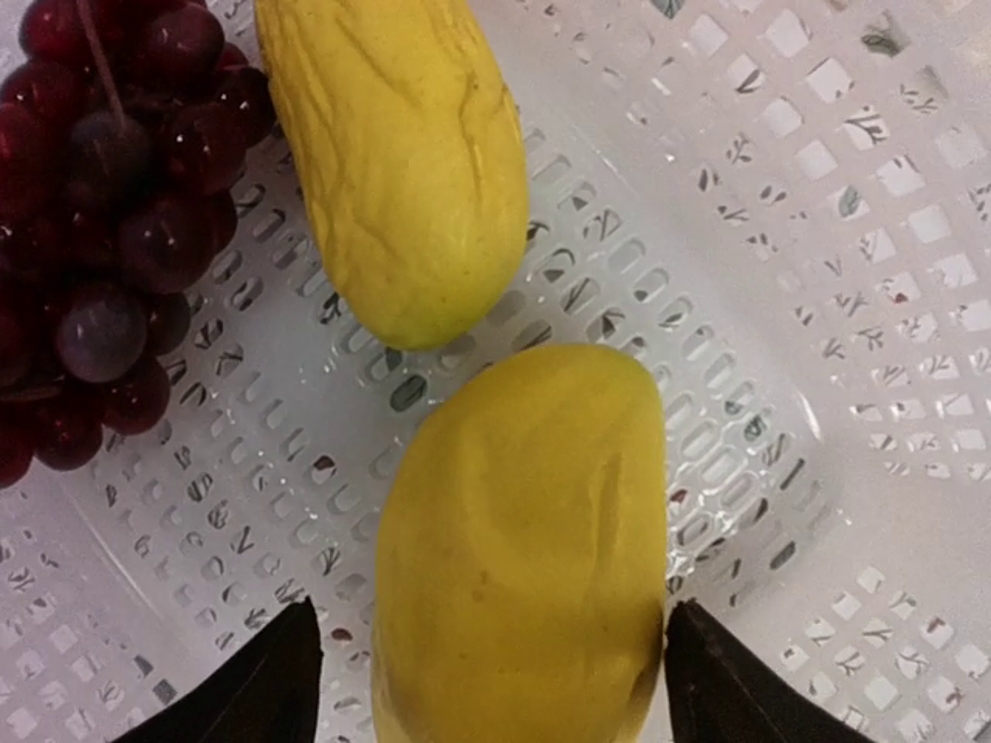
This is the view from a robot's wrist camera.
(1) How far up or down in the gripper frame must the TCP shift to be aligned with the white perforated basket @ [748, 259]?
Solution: up 57 millimeters
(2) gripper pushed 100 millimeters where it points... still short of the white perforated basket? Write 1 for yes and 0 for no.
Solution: 0
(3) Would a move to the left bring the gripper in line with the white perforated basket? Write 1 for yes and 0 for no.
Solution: 0
